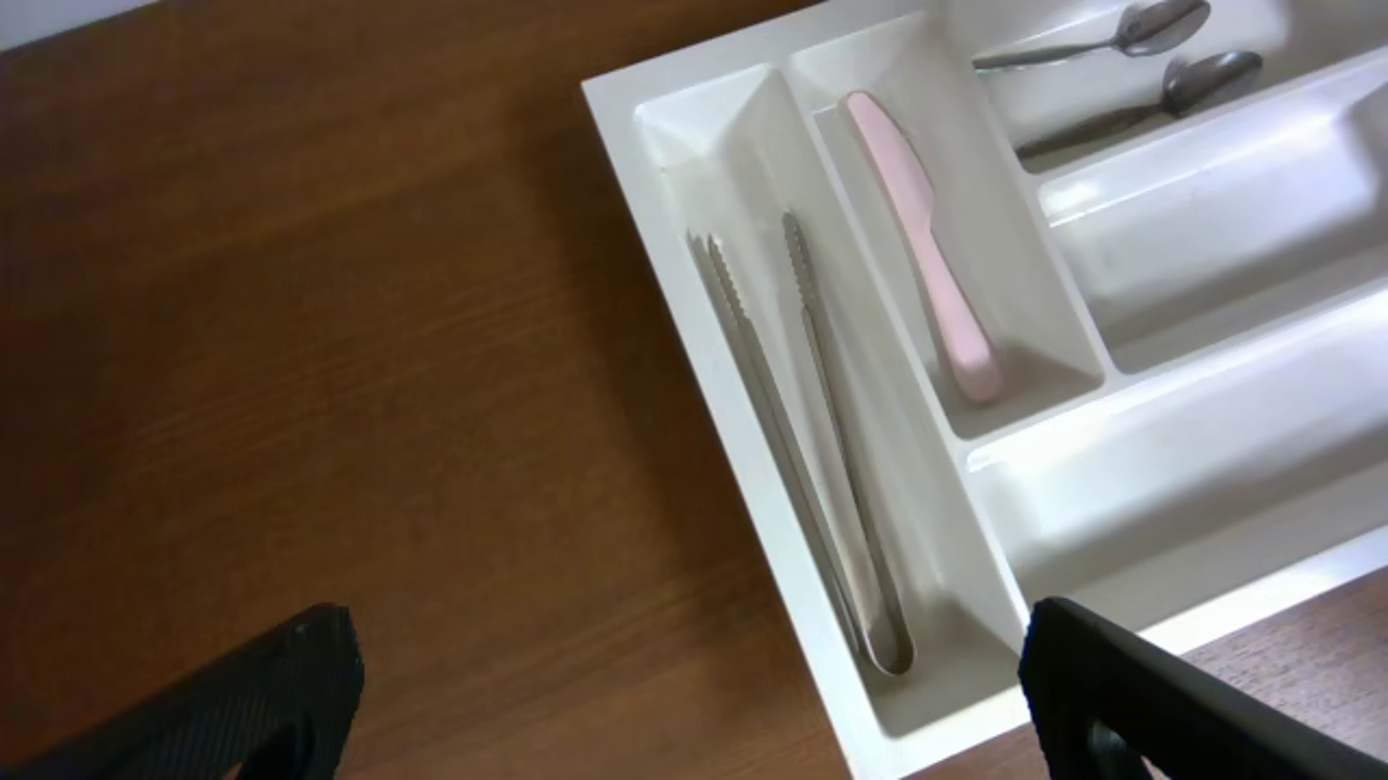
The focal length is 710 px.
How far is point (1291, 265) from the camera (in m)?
0.377
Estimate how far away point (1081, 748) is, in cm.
8.3
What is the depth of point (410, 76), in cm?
37.4
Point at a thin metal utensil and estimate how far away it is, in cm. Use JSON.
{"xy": [840, 549], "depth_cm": 34.6}
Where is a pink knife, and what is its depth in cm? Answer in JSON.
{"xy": [970, 356], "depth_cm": 35.8}
